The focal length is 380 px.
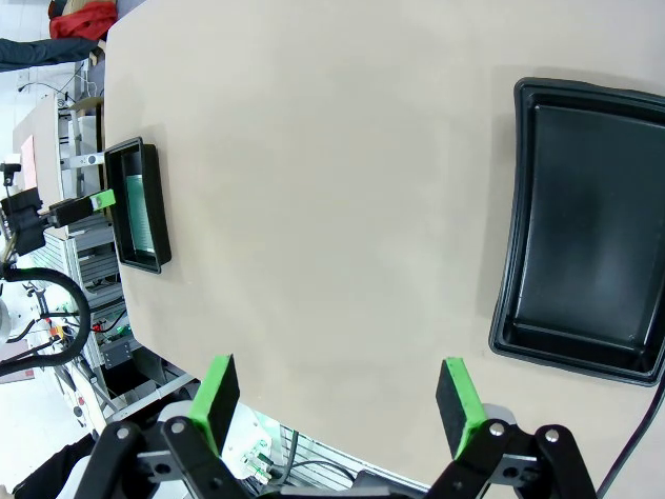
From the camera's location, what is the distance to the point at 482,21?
226mm

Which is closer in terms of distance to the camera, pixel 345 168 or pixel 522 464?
pixel 522 464

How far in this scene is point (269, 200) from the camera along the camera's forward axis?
37.6cm

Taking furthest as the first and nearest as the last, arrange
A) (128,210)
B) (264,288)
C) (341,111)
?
1. (128,210)
2. (264,288)
3. (341,111)

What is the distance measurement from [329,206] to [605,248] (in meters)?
0.233

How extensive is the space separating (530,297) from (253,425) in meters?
0.628

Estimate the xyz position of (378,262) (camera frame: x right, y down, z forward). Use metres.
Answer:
(0.040, 0.011, 0.325)

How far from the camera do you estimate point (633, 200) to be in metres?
0.197

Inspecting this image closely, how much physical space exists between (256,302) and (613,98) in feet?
1.294

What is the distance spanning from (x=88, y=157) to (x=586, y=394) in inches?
64.42

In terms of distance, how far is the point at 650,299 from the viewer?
199mm

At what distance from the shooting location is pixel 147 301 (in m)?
0.583

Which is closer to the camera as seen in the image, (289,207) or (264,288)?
(289,207)

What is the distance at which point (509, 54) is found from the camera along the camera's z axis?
0.731 ft

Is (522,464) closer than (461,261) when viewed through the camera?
Yes

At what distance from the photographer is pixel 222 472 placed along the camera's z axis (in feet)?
0.243

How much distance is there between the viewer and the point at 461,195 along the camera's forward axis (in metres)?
0.271

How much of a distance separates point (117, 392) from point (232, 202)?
261.6 cm

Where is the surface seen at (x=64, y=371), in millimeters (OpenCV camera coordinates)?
(-1452, 646, 1594)

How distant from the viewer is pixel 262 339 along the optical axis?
434mm

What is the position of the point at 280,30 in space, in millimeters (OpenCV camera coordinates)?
(-50, -214, 321)

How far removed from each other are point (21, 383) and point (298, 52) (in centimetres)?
303.2

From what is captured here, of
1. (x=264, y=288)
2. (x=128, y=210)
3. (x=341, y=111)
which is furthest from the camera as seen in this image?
(x=128, y=210)
